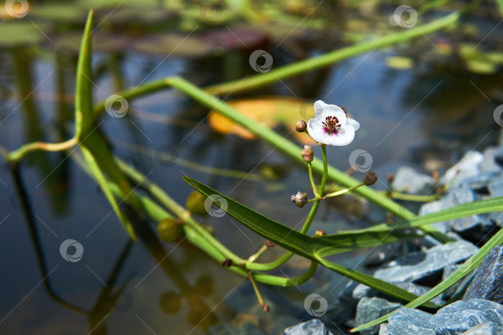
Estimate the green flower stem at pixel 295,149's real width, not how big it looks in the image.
~0.008 meters
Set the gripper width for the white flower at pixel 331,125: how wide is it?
~0.018 meters
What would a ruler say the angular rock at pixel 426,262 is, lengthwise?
~0.053 meters
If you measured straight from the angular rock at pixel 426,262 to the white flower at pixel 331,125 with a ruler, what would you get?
~0.103 meters
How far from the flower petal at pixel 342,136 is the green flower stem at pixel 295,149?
~0.088 meters
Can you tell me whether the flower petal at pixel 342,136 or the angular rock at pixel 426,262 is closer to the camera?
the flower petal
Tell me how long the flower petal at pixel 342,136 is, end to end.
~0.012 meters
